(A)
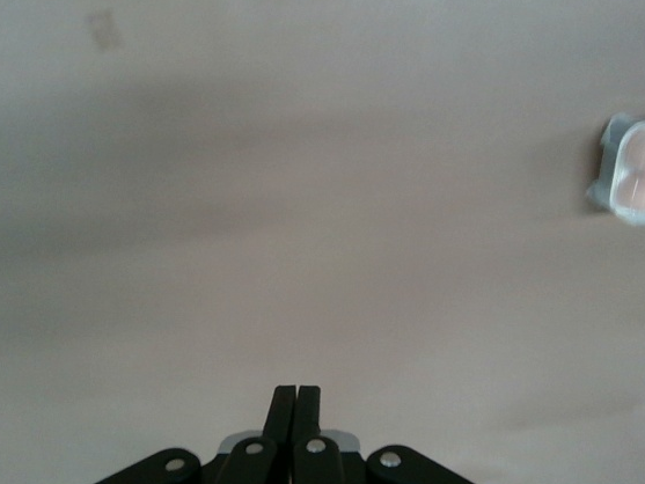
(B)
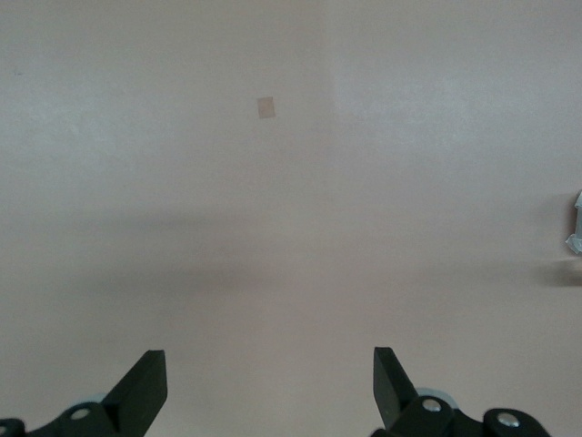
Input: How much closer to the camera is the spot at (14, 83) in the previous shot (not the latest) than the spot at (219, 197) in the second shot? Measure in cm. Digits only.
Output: 14.5
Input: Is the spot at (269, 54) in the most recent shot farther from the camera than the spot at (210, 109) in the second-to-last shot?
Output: Yep.
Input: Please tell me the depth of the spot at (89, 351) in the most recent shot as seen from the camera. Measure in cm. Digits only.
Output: 59.9
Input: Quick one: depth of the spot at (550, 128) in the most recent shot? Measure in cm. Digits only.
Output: 52.3
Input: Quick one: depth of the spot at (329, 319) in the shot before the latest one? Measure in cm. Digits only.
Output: 54.5
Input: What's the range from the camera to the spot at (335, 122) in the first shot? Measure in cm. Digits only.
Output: 44.4
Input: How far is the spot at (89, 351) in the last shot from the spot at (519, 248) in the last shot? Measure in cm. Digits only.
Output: 73.4
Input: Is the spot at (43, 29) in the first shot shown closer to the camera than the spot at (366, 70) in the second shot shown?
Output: Yep.
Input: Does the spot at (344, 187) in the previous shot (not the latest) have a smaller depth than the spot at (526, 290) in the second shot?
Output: Yep.
